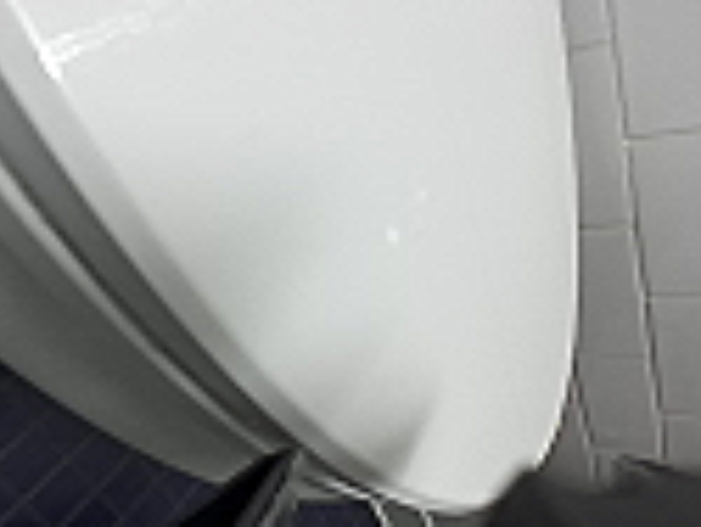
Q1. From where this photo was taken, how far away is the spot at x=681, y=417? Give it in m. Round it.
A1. 0.53

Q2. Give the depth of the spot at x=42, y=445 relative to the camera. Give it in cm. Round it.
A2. 52

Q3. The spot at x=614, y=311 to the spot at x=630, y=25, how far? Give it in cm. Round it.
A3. 27

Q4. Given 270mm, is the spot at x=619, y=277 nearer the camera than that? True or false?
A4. False

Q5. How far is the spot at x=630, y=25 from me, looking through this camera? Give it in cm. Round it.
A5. 38

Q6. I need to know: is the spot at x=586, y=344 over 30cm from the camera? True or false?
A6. True

